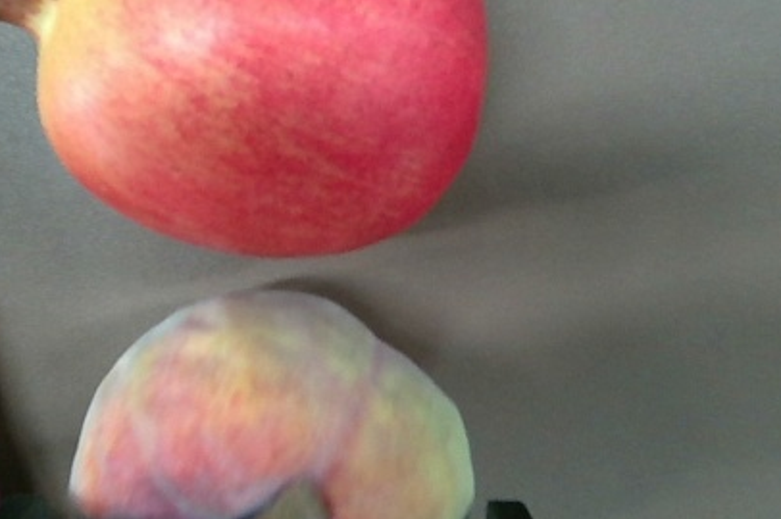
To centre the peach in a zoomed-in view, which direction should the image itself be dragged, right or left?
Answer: right
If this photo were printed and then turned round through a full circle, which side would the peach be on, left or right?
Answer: left
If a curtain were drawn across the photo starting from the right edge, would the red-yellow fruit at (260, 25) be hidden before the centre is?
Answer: no
